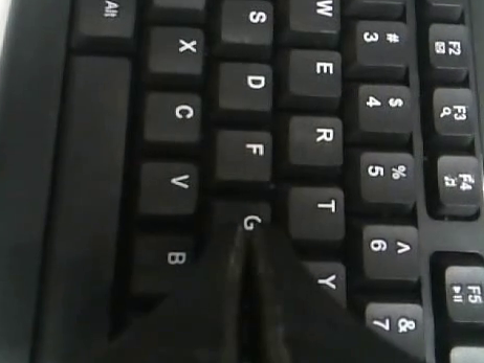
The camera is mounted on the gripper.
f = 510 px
In the wrist view, how should the gripper be shifted to sit in line with the keyboard at (289,70) in millimetres? Answer in JSON. Count right and up as positive.
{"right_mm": 12, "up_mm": 43}

find the forward offset of the keyboard at (289,70) from the fingertips along the gripper's pointing direction
In millimetres, please. Answer in JSON.
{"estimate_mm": 37}

